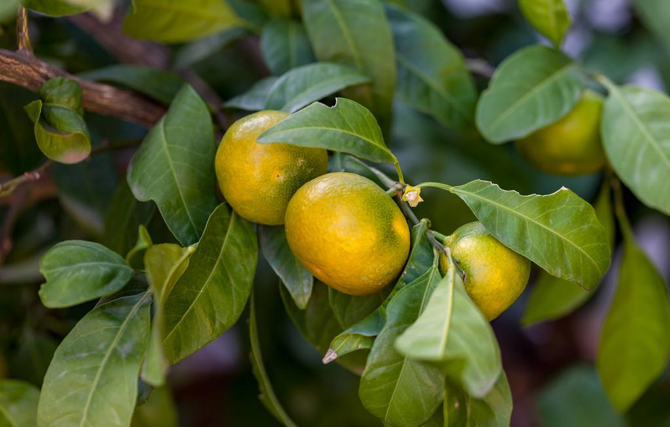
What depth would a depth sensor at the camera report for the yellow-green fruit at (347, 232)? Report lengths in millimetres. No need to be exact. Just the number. 388
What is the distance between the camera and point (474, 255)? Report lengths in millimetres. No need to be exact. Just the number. 404
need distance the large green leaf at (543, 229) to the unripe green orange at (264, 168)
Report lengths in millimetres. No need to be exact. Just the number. 131
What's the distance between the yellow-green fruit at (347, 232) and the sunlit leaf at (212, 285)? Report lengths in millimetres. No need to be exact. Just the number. 75
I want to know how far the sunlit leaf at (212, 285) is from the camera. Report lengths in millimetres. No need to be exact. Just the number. 420
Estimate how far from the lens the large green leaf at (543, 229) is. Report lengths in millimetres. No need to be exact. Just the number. 409
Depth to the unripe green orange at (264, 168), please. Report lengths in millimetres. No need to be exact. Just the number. 415
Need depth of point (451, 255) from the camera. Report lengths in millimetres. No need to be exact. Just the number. 402
